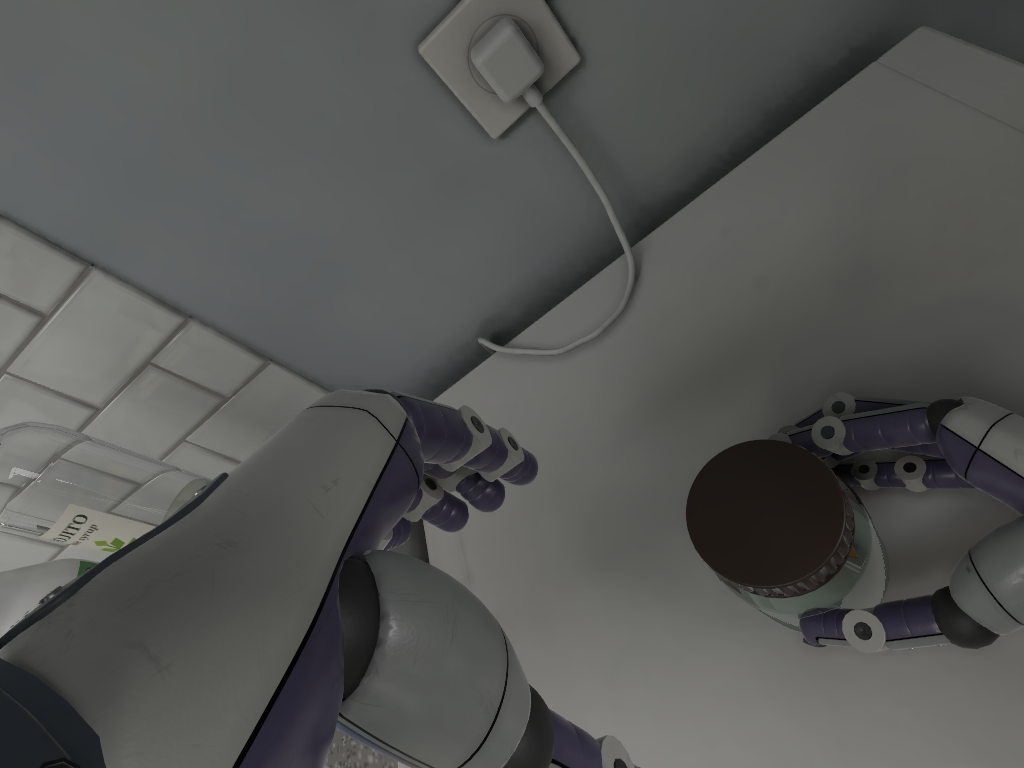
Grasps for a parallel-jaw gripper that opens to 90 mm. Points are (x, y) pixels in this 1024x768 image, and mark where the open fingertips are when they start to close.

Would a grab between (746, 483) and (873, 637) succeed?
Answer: No

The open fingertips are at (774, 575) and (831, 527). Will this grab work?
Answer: No

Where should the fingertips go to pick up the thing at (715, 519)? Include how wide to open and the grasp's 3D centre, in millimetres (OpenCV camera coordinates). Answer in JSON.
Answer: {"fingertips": [[711, 592], [853, 462]], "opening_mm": 89, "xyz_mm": [126, 68, 269]}

